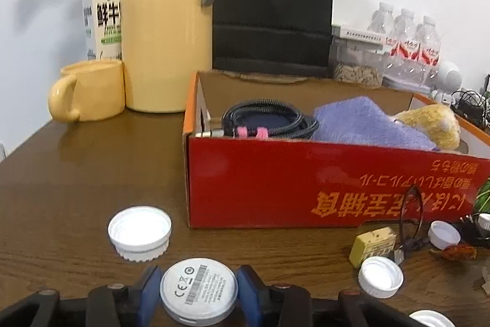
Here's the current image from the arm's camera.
Which is more compact in actual size, the yellow mug at pixel column 87, row 90 or the white cap at pixel column 139, row 232? white cap
To get the cardboard box at pixel column 238, row 182 over to the white cap at pixel column 139, row 232, would it have to go right or left in the image? left
To place the cardboard box at pixel column 238, row 182 at the yellow mug at pixel column 87, row 90, would a person move it down or up in the picture? up
Horizontally in the image, is the cardboard box at pixel column 238, row 182 on the left or the right of the yellow mug at pixel column 87, row 90? right
Direction check: does moving the lilac cloth at pixel column 356, row 121 to the yellow mug at pixel column 87, row 90 mean going left or right in the image? left
Toward the cardboard box at pixel column 238, row 182 in the image: is the white cap at pixel column 139, row 232 moved up or down? up
vertically in the picture, does the lilac cloth at pixel column 356, row 121 go down or up to reach the cardboard box at pixel column 238, row 182? down
So to get the cardboard box at pixel column 238, row 182 to the yellow mug at pixel column 87, row 90, are we moving it closer to the camera or farther from the camera? farther
